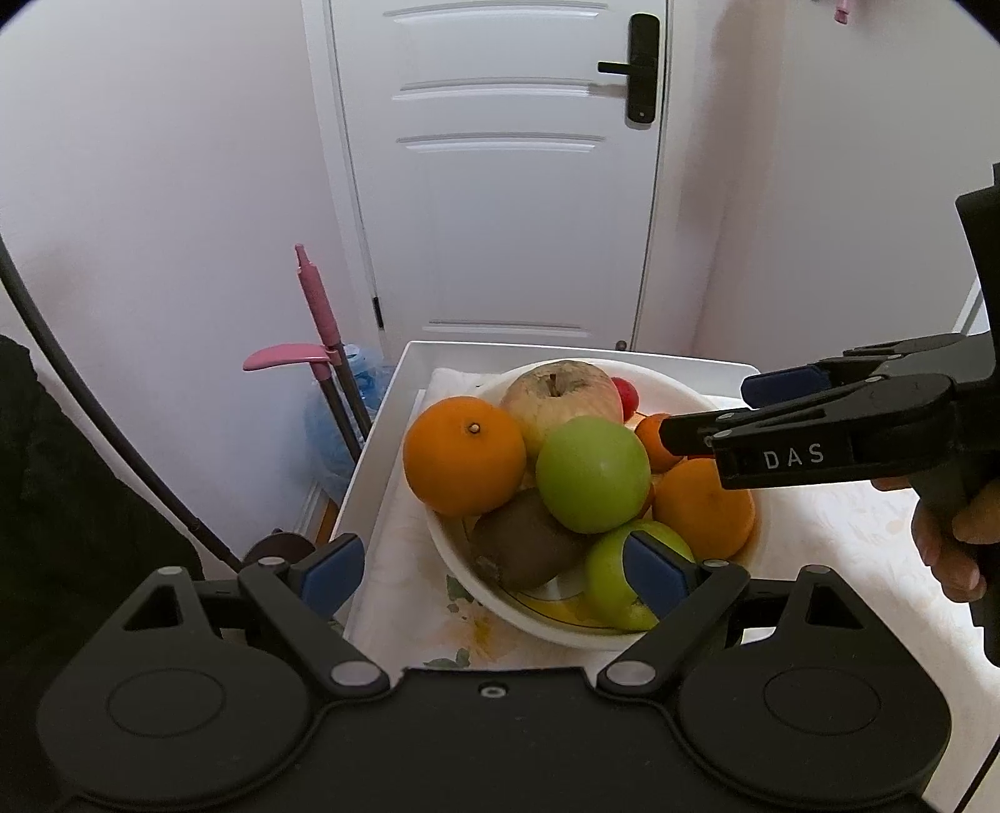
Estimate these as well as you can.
Input: How wide must the gripper open to fit around the green apple at (592, 469) in centimeters?
Output: 5 cm.
Input: Okay, the green apple at (592, 469) versus the fruit bowl at (554, 611): which one's closer to the camera?
Output: The green apple.
